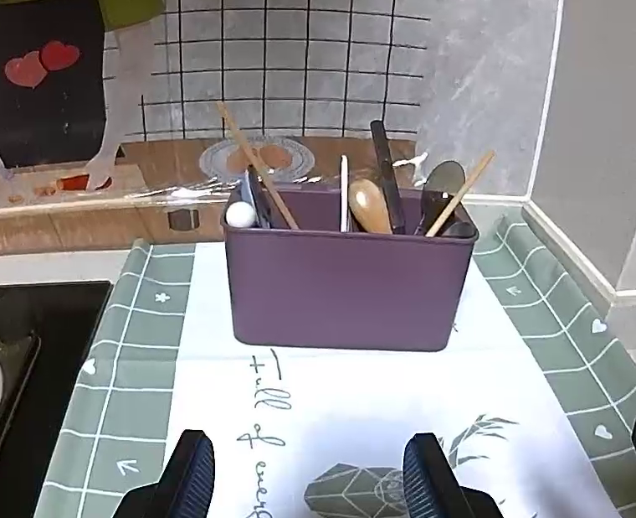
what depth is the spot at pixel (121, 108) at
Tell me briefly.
Around 48.1 centimetres.
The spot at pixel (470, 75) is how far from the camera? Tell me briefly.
Estimated at 50.1 centimetres.
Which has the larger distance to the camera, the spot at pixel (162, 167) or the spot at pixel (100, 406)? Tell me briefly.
I'd go with the spot at pixel (162, 167).
